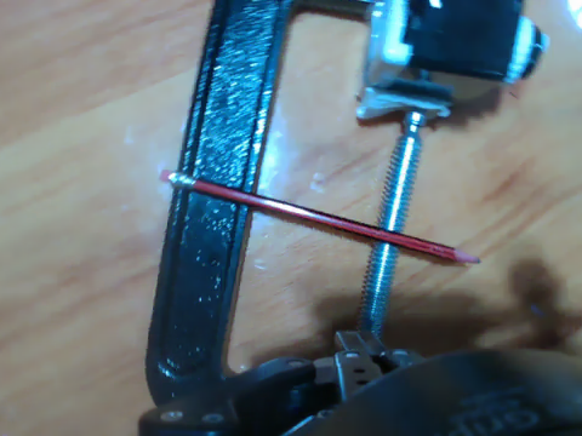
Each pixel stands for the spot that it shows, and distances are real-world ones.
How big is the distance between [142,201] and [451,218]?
18.2 centimetres

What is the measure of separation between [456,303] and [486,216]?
2.14 inches

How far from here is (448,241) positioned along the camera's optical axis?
0.33 m

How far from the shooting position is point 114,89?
318mm

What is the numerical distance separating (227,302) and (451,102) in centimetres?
16.5

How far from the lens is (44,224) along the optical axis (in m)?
0.32

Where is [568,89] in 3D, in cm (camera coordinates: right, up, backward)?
(16.2, 7.6, -33.3)

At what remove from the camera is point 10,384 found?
1.025 feet

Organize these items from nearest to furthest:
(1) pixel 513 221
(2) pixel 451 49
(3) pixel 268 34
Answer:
1. (2) pixel 451 49
2. (3) pixel 268 34
3. (1) pixel 513 221

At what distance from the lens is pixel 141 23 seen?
12.58 inches

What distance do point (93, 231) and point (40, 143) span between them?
0.06 metres

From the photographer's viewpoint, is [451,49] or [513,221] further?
[513,221]

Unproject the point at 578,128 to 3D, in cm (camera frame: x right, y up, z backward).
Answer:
(16.9, 5.2, -33.3)

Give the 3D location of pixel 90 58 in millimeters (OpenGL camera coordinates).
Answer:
(-118, 94, -318)

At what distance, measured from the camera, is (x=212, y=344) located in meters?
0.31

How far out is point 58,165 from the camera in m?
0.32

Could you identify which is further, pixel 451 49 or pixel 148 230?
pixel 148 230

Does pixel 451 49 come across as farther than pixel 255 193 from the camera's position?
No

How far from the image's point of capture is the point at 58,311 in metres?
0.32

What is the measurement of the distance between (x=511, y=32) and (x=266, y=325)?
0.20 m

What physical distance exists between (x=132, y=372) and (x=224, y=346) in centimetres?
5.7

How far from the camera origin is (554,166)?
332mm

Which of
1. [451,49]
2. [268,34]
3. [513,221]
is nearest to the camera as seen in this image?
[451,49]
